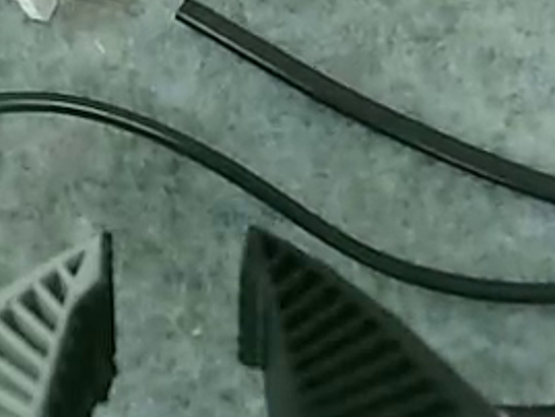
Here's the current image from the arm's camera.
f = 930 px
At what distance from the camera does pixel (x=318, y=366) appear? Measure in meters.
0.098 m
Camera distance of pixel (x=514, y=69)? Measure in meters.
0.186 m
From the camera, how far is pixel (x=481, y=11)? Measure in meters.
0.187 m
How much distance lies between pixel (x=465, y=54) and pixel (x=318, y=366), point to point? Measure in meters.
0.104 m
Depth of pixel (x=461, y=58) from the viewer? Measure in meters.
0.185 m
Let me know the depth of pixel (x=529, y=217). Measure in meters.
0.180 m
